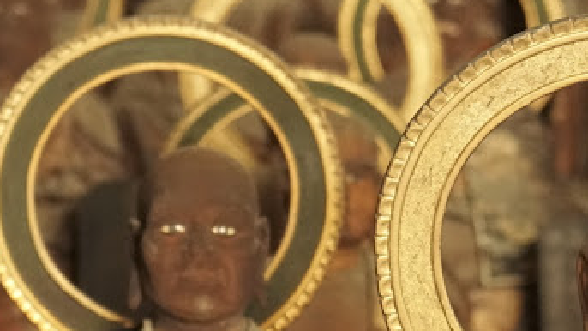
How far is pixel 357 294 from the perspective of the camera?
950 centimetres

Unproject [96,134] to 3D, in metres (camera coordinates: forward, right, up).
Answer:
(10.17, -0.64, 0.10)

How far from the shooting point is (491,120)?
7331 mm

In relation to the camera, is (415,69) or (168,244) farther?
(415,69)

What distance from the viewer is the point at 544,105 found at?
34.0 ft

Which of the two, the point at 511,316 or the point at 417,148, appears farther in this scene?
the point at 511,316

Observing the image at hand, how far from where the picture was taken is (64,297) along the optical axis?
8.44 meters

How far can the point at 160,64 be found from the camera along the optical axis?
28.0 feet

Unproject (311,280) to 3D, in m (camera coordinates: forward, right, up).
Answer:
(8.50, 0.05, -0.31)

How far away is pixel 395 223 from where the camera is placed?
7.30 m

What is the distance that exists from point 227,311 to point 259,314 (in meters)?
0.30

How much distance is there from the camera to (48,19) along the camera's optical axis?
10.4 m

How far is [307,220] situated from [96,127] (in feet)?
6.06

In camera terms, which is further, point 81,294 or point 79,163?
point 79,163

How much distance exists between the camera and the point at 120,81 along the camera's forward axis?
10555 millimetres

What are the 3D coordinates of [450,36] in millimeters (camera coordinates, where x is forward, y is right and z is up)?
(10457, 517, 427)

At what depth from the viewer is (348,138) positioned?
9567 mm

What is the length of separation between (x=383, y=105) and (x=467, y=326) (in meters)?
0.73

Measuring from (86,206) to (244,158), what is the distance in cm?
61

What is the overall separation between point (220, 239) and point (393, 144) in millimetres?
1151

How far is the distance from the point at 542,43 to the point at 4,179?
5.73 ft
